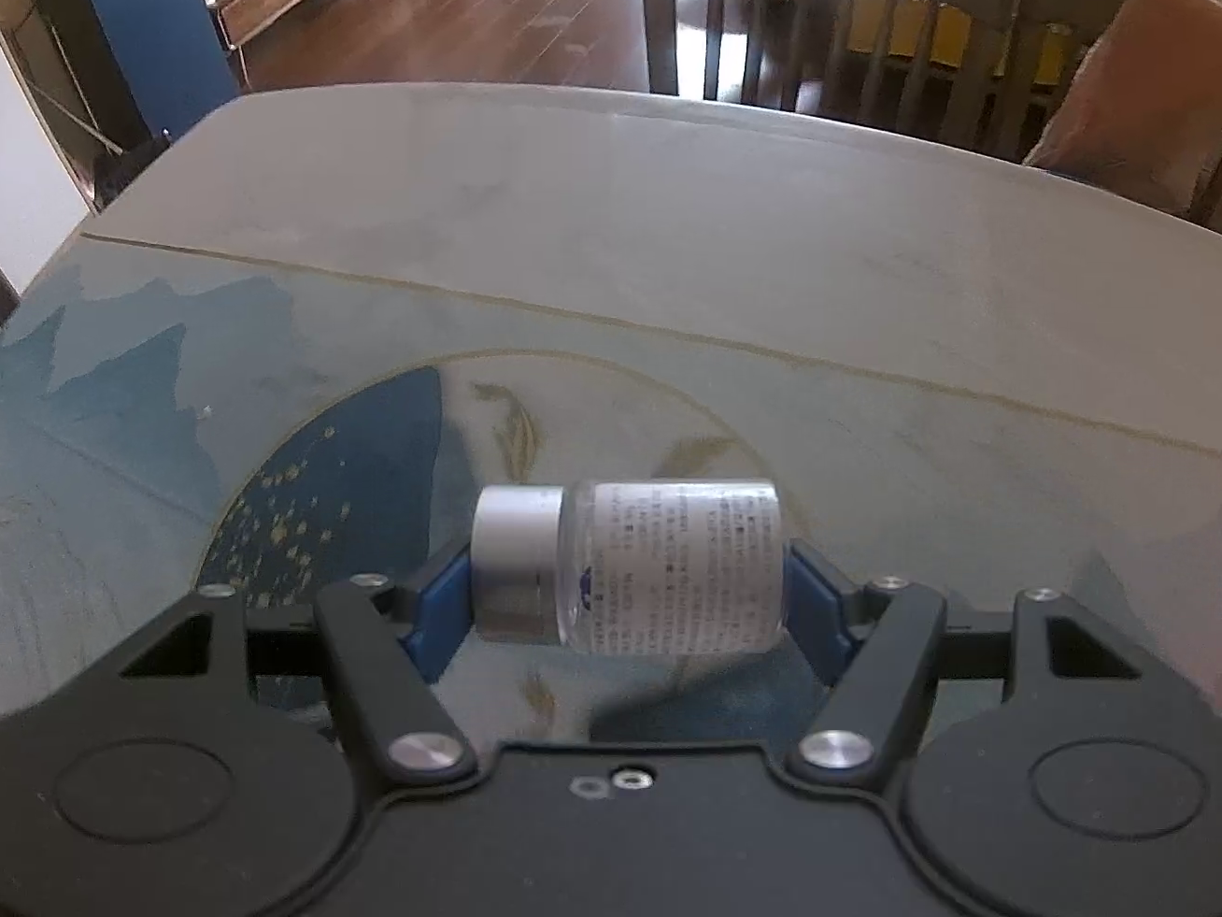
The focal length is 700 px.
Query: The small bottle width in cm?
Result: About 3.3 centimetres
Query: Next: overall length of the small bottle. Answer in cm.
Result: About 5.6 centimetres
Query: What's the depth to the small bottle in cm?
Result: About 12.3 centimetres
